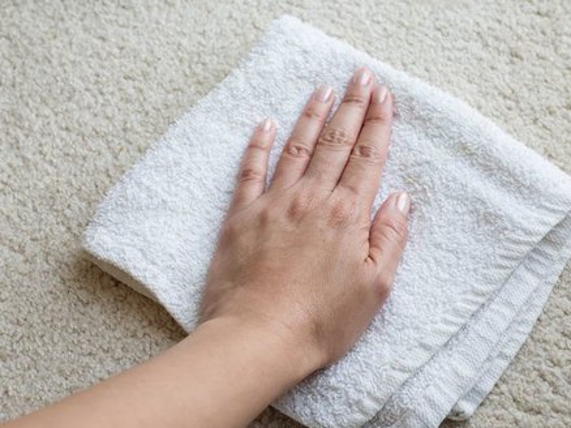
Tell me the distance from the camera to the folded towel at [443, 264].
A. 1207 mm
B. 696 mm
B

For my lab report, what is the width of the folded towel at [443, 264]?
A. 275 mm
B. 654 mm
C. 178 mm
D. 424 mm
A

